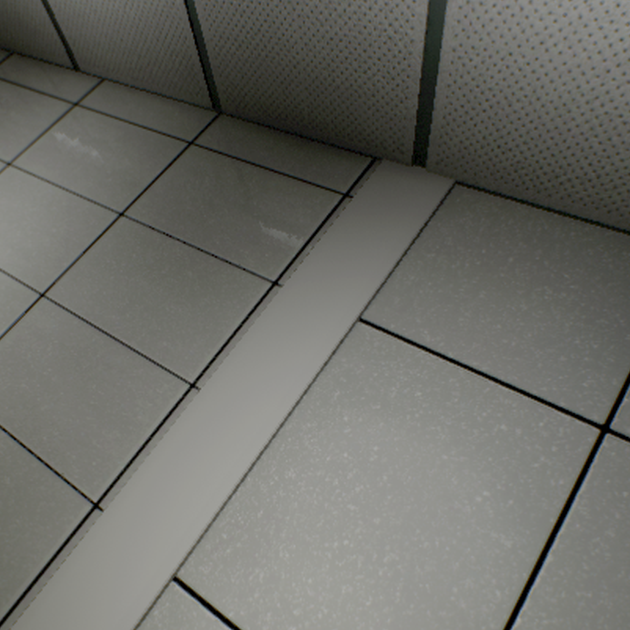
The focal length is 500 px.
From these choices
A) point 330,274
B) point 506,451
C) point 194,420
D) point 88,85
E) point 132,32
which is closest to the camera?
point 506,451

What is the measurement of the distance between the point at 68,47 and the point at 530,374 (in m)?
2.78

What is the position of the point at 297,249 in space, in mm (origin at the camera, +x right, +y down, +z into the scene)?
(-77, -233, 1949)

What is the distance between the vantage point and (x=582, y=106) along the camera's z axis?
5.35ft

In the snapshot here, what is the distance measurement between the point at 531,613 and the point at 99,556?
3.75ft

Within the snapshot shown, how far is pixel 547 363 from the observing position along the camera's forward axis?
159 centimetres

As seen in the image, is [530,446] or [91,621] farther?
[530,446]

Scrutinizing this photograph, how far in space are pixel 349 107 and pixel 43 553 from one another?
1884 mm

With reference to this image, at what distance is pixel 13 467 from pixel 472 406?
58.1 inches

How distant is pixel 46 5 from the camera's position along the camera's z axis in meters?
2.60

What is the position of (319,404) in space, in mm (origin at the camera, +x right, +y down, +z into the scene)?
(9, 289, 1568)

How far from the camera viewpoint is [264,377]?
161 centimetres

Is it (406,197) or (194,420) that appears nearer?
(194,420)

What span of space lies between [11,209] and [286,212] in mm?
1303

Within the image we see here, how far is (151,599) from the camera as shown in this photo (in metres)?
1.22

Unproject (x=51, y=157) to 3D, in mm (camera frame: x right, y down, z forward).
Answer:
(-1301, -756, 2451)

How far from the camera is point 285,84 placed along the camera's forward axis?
7.02 ft

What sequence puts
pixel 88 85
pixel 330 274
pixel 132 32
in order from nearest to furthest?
pixel 330 274, pixel 132 32, pixel 88 85

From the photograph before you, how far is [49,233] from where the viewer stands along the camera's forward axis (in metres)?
2.14

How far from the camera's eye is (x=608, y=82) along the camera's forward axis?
5.11 ft

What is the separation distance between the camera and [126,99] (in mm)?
2655

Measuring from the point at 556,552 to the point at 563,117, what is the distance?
1233mm

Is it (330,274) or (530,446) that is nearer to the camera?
(530,446)
